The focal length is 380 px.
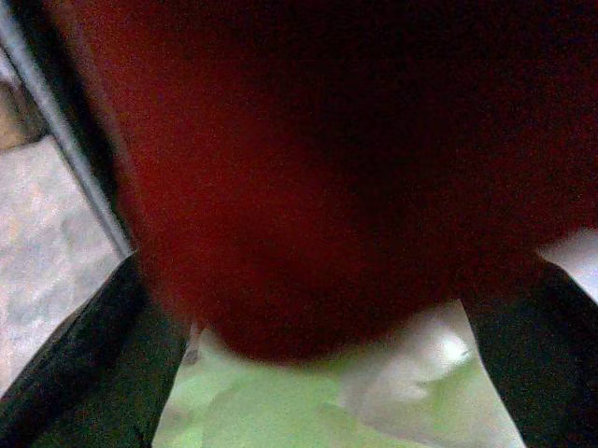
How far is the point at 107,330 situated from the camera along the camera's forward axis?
6.3cm

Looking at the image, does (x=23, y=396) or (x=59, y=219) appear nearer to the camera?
(x=23, y=396)

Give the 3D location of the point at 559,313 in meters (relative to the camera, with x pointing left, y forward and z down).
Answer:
(-0.046, 0.066, 0.016)

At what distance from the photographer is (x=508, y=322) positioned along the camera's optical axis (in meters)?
0.08

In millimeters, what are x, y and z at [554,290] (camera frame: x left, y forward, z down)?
(-47, 69, 13)

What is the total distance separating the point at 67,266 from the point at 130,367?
3.170 feet

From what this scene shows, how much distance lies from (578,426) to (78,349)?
8.1 centimetres

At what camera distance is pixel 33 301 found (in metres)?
0.84

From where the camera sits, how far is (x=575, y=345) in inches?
2.49

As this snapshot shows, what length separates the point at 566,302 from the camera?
6.7 centimetres

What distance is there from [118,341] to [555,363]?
75mm

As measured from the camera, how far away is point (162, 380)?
7.8cm

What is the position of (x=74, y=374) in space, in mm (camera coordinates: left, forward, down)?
(33, 57, 23)

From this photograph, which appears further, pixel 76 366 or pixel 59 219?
pixel 59 219

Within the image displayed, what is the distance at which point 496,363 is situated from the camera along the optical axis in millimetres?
84

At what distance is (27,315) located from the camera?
825 millimetres

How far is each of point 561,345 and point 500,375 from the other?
21 millimetres

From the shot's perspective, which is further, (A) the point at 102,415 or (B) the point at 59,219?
(B) the point at 59,219

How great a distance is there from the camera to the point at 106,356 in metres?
0.06
